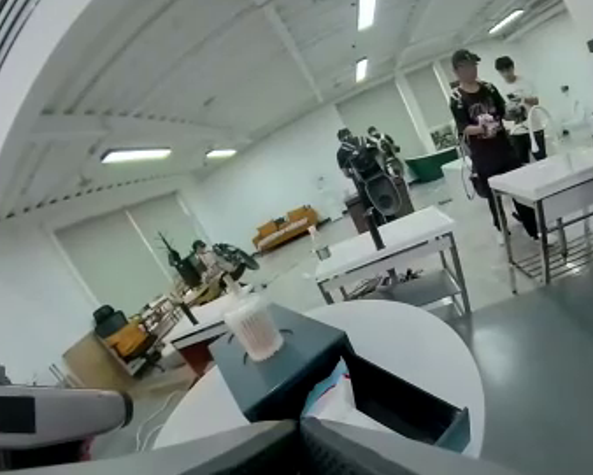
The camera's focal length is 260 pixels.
- What distance separates the box seen at x=279, y=361 from the camera, in feet? Reply in plain English.
- Depth: 1.0 ft.
- How far off is the spot at x=502, y=190 from whoever took this picture, in feet? Reply in plain English.
- I'd say 4.2 ft.
- Could you figure out which of the spot at x=383, y=127 and the spot at x=111, y=370 is farther away? Reply in plain English.
- That would be the spot at x=383, y=127.
- what depth is the spot at x=190, y=184 at
Report lengths in feet. Reply in plain English.
- I'd say 19.4 ft.
- checking depth order, the spot at x=239, y=121 or the spot at x=223, y=184 nearer the camera? Reply in plain English.
- The spot at x=239, y=121.
